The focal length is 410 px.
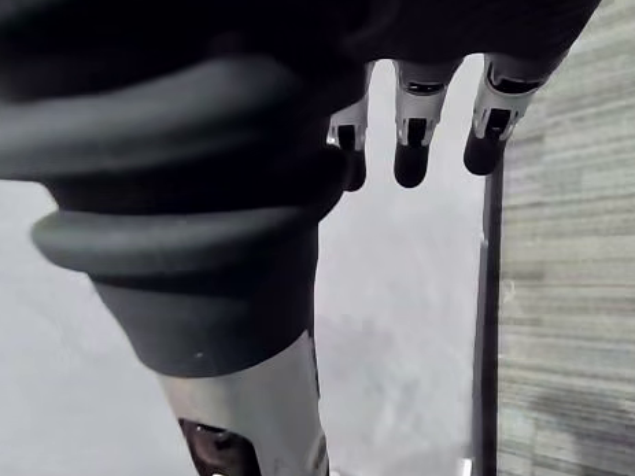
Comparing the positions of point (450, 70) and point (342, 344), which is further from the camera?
point (342, 344)

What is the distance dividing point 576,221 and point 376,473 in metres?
0.450

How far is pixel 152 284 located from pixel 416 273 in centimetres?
46.0

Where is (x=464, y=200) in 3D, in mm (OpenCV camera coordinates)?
(214, -54, 592)

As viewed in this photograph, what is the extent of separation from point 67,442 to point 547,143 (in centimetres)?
70.5

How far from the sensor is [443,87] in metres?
0.133

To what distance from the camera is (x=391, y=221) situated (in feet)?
1.499

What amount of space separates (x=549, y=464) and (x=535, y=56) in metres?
0.604

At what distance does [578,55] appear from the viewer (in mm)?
653

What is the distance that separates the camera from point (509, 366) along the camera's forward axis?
586mm

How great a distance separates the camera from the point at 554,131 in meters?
0.644

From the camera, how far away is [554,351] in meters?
0.549

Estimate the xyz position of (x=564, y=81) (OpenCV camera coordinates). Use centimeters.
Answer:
(39.9, -25.3, 65.6)

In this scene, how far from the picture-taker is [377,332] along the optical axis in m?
0.427

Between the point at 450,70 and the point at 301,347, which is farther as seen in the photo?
the point at 450,70

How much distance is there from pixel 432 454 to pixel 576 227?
38.1 cm

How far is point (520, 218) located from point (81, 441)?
62.7cm

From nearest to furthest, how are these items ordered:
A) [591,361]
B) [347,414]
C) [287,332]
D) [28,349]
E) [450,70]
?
[287,332], [450,70], [28,349], [347,414], [591,361]

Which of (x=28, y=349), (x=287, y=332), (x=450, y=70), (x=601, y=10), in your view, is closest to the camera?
(x=287, y=332)

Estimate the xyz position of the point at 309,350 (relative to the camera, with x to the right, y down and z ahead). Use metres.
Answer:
(-0.001, 0.018, 0.067)

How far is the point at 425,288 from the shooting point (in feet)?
1.638

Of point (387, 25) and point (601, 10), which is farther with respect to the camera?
point (601, 10)

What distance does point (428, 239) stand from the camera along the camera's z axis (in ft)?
1.680
